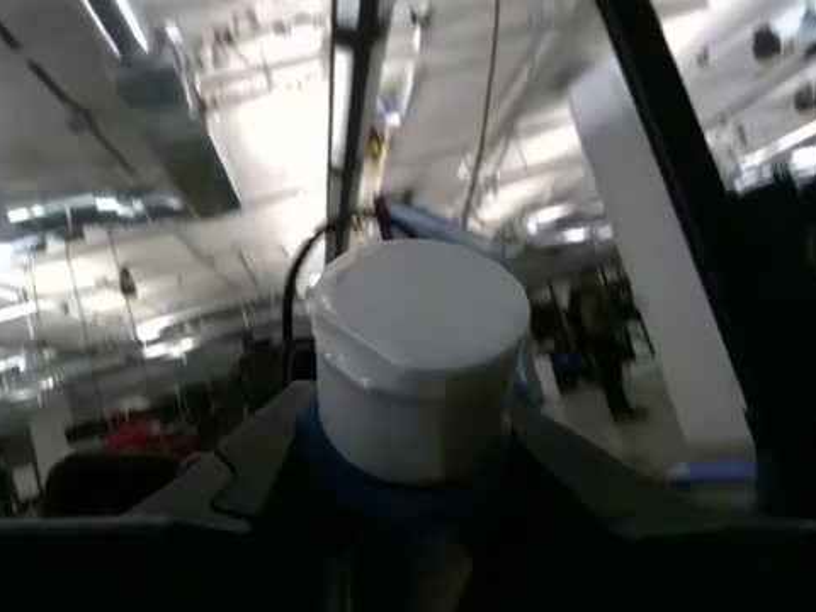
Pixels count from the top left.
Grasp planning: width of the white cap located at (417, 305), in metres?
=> 0.024 metres
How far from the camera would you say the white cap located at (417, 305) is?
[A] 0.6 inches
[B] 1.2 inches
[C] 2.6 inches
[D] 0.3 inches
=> C
